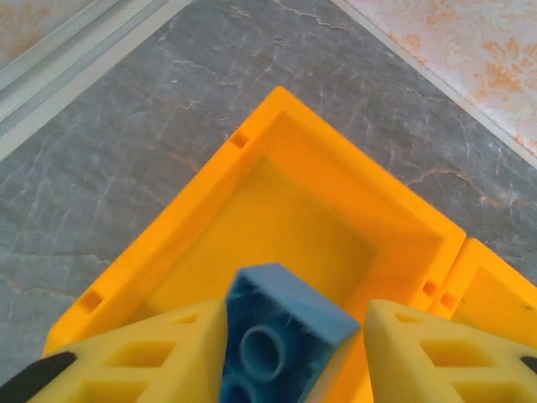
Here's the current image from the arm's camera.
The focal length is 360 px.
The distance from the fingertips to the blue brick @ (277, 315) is 0.5cm.
